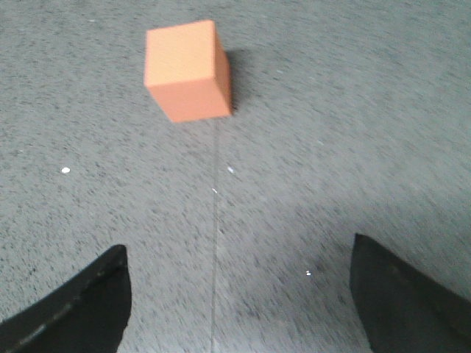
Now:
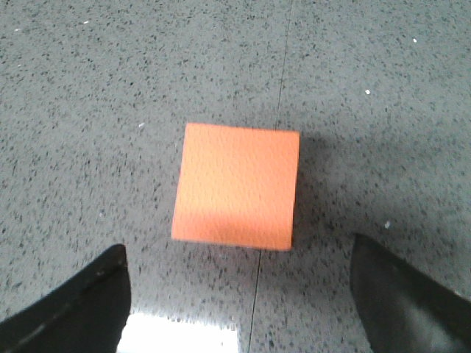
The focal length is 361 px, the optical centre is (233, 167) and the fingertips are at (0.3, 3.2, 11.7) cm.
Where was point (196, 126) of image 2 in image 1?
[153, 30]
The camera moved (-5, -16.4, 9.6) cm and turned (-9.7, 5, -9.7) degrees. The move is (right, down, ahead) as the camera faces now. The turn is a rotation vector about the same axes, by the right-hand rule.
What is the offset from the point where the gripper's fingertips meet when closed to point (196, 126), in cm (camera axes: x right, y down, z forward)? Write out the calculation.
Match in image 1: (153, 30)
Lens distortion: small
Without the rotation = (153, 30) rotated by (9.7, -5, 9.7) degrees = (143, -66)
Disparity in y = -66 - 126 = -192 px
Pixels from centre = -66 - 167 = -233 px
Depth = (focal length * move down - pixels from centre * move ahead) / disparity = (361 * (-16.4) - (-233) * 9.6) / (-192) = (-5920.4 - (-2236.8)) / (-192) = -3683.6 / (-192) = 19.2 cm
Right of the camera = (x - centre x) * depth / focal length = (196 - 233) * 19.2 / 361 = -2.0 cm
Down from the camera = (y - centre y) * depth / focal length = (126 - 167) * 19.2 / 361 = -2.2 cm
Offset = (right, down, depth) - fingertips = (-2.0, -2.2, 19.2) - (0.3, 3.2, 11.7) = (-2.3, -5.4, 7.5) cm
Between the fingers? no
